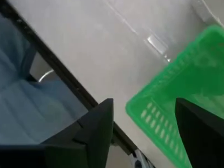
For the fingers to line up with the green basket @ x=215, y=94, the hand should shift 86 mm to the right.
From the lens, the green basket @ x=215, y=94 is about 209 mm away.
